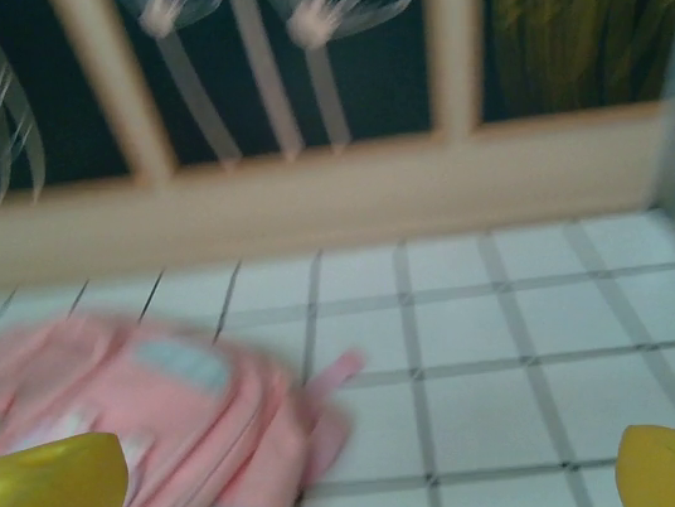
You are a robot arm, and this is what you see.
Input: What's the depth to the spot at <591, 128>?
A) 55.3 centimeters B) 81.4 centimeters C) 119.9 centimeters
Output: A
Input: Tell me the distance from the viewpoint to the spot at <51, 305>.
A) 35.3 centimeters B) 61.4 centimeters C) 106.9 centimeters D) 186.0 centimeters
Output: B
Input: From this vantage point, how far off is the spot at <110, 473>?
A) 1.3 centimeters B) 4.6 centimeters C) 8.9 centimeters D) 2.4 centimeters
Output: C
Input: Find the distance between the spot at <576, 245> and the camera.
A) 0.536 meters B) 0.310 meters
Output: A
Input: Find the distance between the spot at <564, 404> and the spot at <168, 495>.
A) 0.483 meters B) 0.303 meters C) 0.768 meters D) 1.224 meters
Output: B
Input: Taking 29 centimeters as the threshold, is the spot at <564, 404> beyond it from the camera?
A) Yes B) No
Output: A
